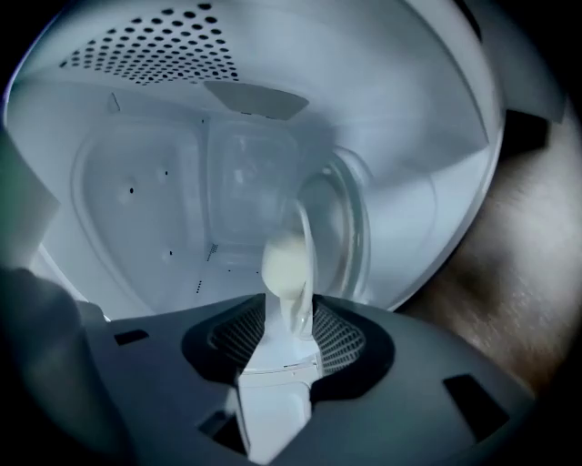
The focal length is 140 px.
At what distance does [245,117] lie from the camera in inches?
7.25

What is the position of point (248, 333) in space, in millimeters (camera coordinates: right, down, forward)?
(-27, 67, 76)

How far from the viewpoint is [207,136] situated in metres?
0.188

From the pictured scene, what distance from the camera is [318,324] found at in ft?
0.290

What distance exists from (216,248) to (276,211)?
179 mm

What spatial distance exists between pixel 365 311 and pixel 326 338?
0.108ft

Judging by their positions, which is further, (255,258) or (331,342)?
(255,258)

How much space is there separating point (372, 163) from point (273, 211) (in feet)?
0.823

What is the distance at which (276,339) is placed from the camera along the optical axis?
185 millimetres

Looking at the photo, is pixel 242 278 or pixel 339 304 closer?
pixel 339 304

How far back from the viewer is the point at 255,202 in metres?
0.294

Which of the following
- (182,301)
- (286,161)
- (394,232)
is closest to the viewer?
(394,232)

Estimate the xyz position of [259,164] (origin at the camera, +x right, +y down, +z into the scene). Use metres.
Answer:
(-0.059, -0.128, 0.245)

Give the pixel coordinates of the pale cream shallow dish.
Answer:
[289,259]

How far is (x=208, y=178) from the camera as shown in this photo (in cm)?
23.9

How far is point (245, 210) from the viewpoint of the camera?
30.1 centimetres

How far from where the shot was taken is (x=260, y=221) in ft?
1.063

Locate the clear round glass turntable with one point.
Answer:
[350,228]

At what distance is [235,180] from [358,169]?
23.7 centimetres
